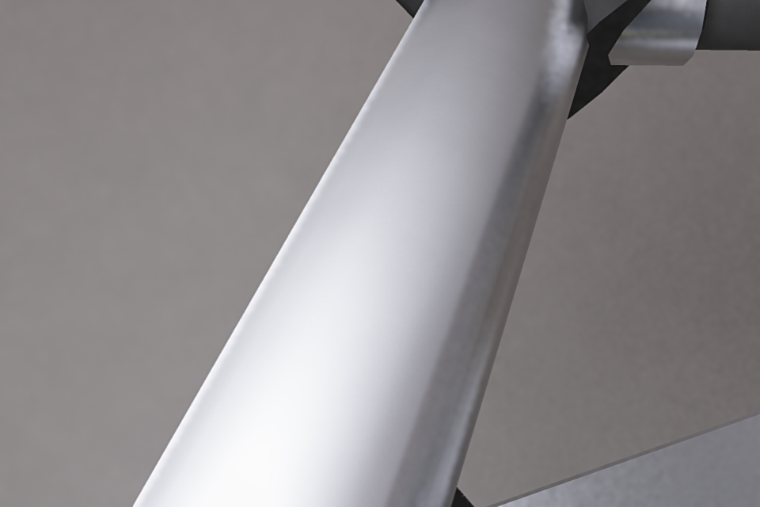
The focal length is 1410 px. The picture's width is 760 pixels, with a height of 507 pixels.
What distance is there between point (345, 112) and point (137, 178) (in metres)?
0.212

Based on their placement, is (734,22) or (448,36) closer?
(448,36)

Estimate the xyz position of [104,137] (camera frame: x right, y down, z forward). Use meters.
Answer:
(-0.268, -0.113, 1.375)

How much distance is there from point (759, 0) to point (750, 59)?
2.819 feet

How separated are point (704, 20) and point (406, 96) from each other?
200 mm

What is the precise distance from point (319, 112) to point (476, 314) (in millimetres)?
1031

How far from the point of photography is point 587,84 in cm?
60.8

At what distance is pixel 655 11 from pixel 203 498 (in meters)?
0.360

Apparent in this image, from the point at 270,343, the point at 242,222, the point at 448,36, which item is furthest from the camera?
the point at 242,222

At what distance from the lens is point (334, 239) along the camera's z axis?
0.371 meters

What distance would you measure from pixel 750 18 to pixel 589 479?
217 mm

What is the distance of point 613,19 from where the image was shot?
1.839ft

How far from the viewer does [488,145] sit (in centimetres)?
42.5

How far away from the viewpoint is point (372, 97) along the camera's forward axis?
46.4 cm

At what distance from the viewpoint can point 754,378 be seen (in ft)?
4.258

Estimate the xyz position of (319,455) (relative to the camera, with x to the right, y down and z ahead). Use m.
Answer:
(-0.013, 0.043, 0.298)

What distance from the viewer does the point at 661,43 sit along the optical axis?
23.22 inches

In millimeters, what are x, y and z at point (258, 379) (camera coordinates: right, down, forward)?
(-28, 29, 321)

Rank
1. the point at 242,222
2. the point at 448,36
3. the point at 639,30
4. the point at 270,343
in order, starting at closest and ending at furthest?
the point at 270,343, the point at 448,36, the point at 639,30, the point at 242,222

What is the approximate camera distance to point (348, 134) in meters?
0.445

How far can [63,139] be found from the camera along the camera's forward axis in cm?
137.4

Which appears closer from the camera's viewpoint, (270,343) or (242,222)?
(270,343)
